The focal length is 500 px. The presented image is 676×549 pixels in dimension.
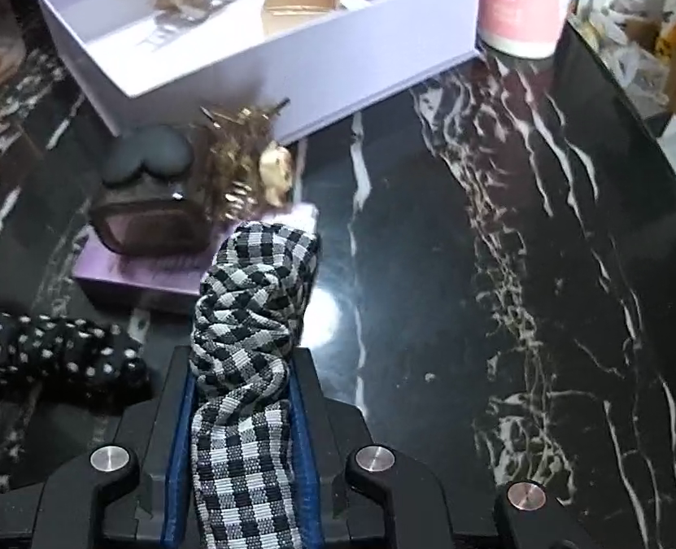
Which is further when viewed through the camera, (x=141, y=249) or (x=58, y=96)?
(x=58, y=96)

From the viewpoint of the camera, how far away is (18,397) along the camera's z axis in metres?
0.160

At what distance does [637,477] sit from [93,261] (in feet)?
0.722

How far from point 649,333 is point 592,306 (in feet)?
0.095

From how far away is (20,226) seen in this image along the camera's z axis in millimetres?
214

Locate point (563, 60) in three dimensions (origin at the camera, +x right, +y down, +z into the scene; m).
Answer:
(0.161, -0.139, 0.298)

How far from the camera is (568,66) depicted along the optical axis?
11.56 inches

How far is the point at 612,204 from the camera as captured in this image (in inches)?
8.56

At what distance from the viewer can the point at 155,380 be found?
0.551ft

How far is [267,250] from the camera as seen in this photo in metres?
0.119

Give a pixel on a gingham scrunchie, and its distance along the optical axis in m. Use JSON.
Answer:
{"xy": [247, 364], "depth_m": 0.097}

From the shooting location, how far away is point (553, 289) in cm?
19.0

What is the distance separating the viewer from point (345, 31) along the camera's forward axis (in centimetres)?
22.0

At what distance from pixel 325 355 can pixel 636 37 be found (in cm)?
218.2

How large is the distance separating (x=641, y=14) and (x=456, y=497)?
2.311 metres

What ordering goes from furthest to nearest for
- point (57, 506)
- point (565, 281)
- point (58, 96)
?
point (58, 96) > point (565, 281) > point (57, 506)

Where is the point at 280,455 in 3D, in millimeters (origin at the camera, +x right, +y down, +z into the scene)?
(-10, 34, 90)

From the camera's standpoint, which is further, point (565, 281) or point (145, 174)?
point (565, 281)
